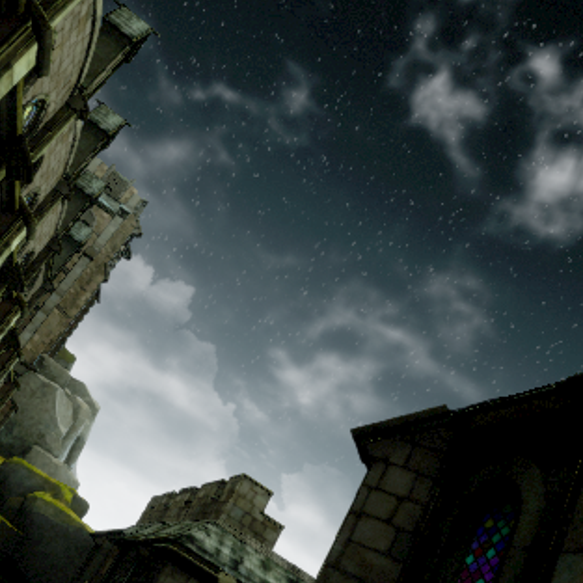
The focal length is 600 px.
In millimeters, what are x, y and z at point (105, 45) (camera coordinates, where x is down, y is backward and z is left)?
(-9199, -24319, 7418)

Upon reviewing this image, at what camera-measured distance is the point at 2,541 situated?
82.7 feet

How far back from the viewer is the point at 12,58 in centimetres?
920

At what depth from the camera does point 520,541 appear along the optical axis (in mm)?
5189

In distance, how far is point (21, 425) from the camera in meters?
35.5

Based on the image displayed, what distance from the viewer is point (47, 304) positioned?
40213mm

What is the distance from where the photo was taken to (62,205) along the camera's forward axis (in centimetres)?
3108

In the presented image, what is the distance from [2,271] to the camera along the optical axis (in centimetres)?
1674

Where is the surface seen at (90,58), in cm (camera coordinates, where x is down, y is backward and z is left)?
(-813, -2255, 745)

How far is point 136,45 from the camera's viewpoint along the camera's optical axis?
25893mm

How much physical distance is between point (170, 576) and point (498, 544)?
13.2 meters

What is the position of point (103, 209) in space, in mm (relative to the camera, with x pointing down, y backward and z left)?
(-5838, -45204, 14480)

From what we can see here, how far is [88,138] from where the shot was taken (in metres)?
29.3

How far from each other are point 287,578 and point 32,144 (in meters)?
17.8

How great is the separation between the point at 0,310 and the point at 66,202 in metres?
13.4
